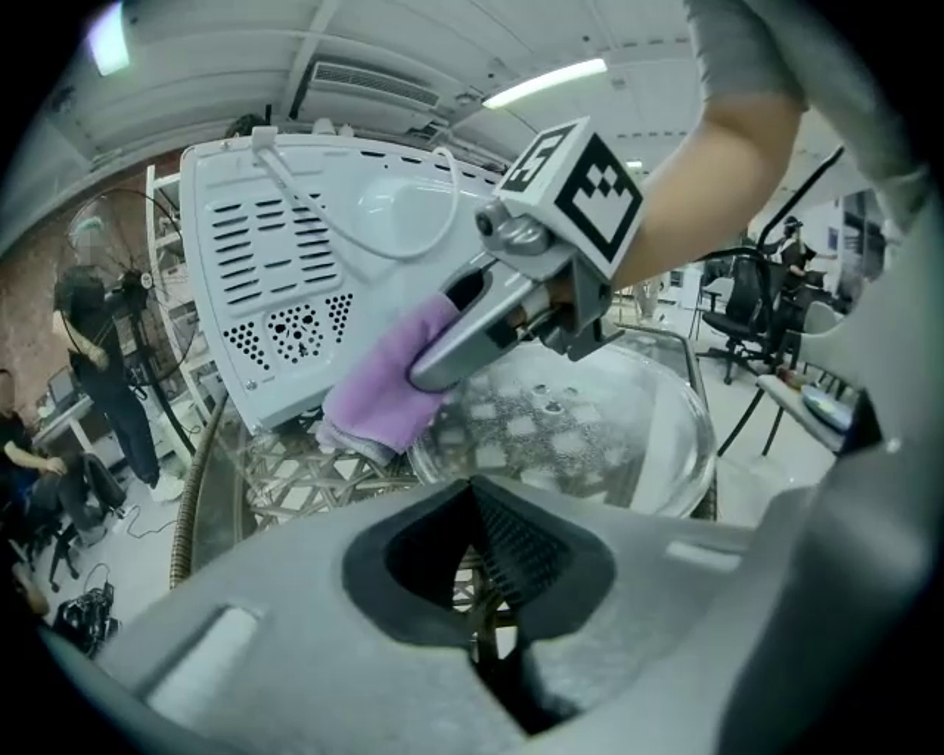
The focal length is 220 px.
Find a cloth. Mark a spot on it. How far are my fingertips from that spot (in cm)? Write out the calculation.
Where the fingertips would meet: at (486, 475), depth ≈ 11.0 cm
Cloth: at (375, 415), depth ≈ 14.1 cm
Forward = object depth - fingertip depth = 14.1 - 11.0 = 3.1 cm
Right of the fingertips ≈ -7.2 cm
Down from the fingertips ≈ -2.5 cm
Total distance = √(forward² + right² + down²) = √(3.1² + (-7.2)² + (-2.5)²) = 8.2 cm
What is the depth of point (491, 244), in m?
0.15
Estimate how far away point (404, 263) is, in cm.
18.6
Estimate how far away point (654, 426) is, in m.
0.15
